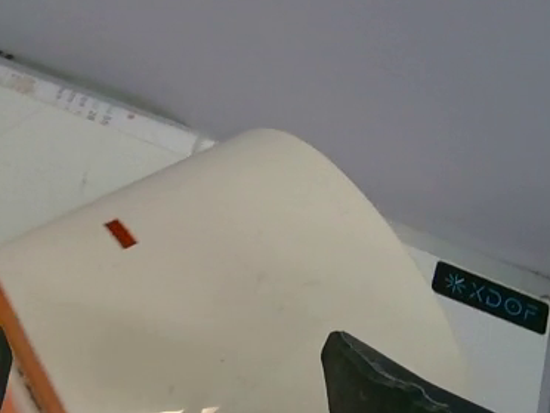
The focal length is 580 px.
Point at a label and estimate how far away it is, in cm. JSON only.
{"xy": [457, 284], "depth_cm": 53.7}
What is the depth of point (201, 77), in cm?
52.9
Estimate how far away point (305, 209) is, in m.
0.266
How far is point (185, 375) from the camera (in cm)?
22.7
